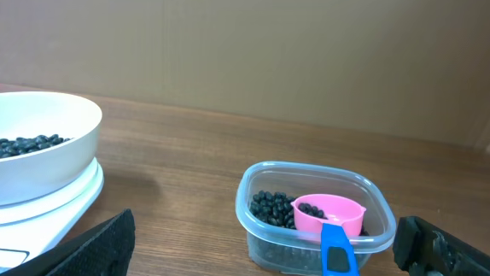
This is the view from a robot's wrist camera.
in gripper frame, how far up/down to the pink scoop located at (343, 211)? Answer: down 0.145 metres
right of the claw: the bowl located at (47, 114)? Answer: no
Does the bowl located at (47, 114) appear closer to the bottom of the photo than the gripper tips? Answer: no
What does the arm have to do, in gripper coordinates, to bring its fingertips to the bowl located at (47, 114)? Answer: left 0.292 metres; down 0.062 metres; forward 0.259 metres
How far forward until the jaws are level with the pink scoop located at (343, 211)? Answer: about 0.173 metres
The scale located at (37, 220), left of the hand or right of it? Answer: left
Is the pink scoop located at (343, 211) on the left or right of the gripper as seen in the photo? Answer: right
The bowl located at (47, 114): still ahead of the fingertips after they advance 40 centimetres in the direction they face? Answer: no
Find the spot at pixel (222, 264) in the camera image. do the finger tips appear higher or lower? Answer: higher
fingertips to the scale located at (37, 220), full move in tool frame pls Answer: left 0.231 metres; down 0.127 metres; forward 0.136 metres
